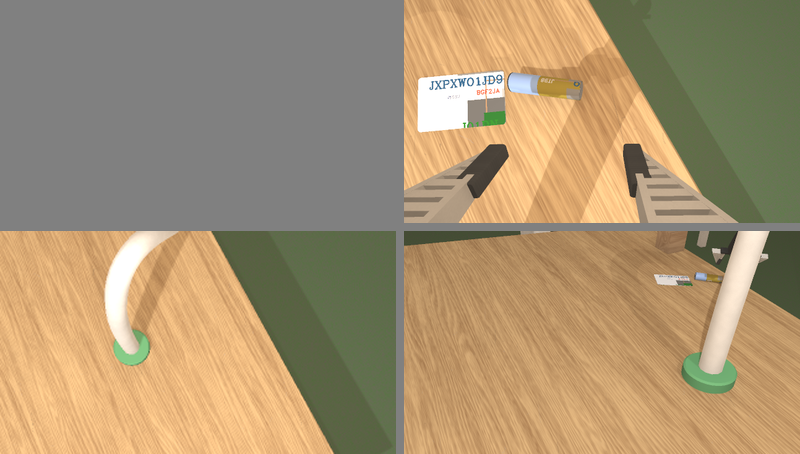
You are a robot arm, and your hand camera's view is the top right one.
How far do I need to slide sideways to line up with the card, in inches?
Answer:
Left: 4.6 in.
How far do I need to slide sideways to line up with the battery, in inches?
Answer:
Left: 1.2 in.
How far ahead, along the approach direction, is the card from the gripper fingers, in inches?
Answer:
~3.2 in.
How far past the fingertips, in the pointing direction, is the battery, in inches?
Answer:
~2.7 in.
